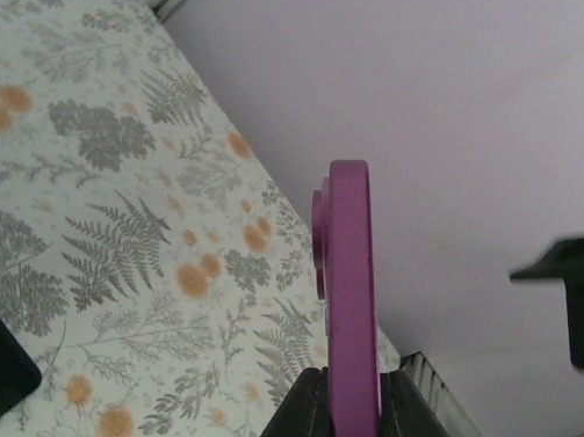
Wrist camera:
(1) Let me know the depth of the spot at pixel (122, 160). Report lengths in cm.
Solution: 56.2 centimeters.
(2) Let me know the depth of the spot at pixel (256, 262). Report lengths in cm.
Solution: 65.0 centimeters.
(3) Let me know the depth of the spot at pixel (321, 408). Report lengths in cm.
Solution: 7.5 centimeters.
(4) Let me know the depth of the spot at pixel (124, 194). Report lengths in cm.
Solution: 53.8 centimeters.
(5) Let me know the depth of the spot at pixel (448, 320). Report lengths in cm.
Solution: 84.7 centimeters.
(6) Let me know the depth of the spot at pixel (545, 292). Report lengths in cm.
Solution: 77.8 centimeters.
